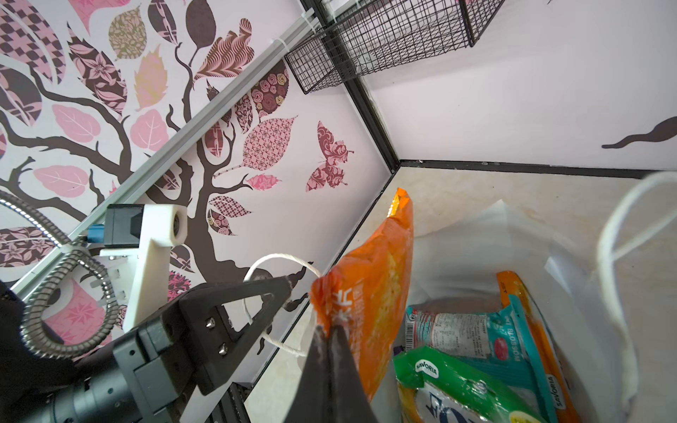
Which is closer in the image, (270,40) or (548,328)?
(548,328)

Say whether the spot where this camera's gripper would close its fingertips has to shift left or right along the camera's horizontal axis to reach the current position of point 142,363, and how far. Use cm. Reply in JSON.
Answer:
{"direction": "left", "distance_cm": 11.2}

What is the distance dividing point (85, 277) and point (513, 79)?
2.702 ft

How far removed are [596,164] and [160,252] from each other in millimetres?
689

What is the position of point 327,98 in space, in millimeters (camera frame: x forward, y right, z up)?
(630, -3, 253)

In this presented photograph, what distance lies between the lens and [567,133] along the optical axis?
0.443 m

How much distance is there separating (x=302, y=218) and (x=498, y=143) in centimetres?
49.6

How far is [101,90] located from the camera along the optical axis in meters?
0.379

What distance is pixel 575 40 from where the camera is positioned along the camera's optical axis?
1.171 feet

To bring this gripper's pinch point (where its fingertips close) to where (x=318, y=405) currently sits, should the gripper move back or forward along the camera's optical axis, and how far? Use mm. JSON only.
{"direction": "back", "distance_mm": 36}

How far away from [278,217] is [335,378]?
54.4 centimetres

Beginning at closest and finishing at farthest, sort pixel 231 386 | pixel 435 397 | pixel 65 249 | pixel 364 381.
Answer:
pixel 364 381 < pixel 65 249 < pixel 435 397 < pixel 231 386

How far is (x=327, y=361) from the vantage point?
0.072 meters

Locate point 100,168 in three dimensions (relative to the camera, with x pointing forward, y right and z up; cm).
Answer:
(39.1, -37.6, 4.9)

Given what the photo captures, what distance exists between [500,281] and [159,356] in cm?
33.2

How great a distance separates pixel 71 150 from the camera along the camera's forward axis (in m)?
0.368

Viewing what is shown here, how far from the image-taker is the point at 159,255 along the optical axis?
184 mm

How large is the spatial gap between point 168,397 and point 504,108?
2.090ft

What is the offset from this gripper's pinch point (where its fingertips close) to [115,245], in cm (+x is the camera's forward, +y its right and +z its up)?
(7.1, -14.8, 2.1)

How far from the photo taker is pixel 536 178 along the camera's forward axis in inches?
18.78

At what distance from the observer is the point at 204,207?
49.4cm

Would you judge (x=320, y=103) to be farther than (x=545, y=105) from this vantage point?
Yes

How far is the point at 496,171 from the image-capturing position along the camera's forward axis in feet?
1.765

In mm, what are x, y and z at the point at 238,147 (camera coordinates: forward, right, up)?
(514, -196, 108)

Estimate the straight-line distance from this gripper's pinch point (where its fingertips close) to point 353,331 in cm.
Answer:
1.1

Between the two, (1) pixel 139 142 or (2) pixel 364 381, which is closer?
(2) pixel 364 381

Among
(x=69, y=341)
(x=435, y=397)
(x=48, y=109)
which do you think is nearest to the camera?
(x=435, y=397)
